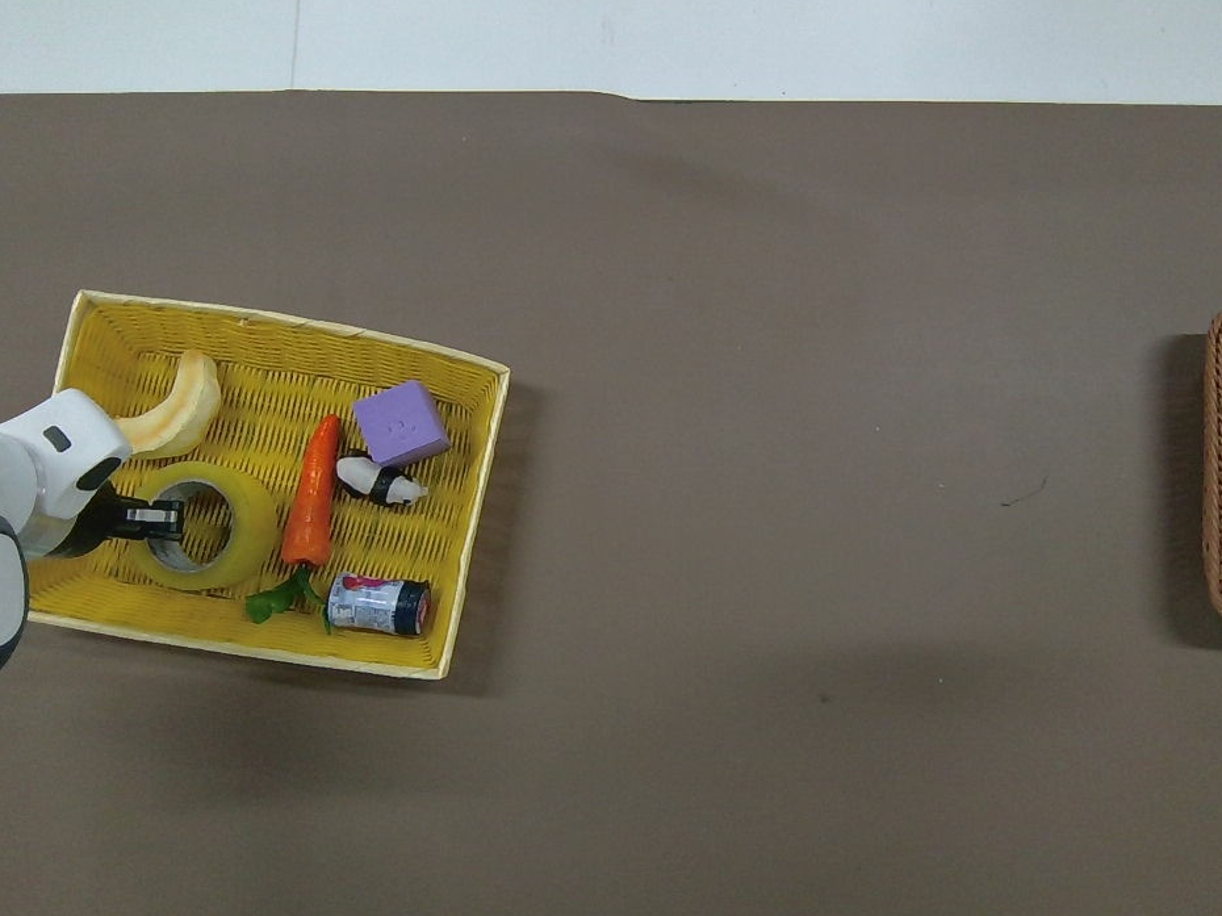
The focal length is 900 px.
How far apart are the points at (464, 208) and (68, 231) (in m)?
0.394
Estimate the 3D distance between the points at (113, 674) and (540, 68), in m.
0.721
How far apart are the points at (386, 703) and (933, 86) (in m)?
0.825
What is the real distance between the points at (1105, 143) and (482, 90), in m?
0.645
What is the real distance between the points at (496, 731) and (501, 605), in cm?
11.7
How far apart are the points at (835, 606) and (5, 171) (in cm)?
94.5
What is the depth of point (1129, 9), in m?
0.961
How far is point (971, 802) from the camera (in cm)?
83.7
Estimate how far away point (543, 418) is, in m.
0.884
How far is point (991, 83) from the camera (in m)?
0.941
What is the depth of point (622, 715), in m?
0.844
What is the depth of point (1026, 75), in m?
0.942
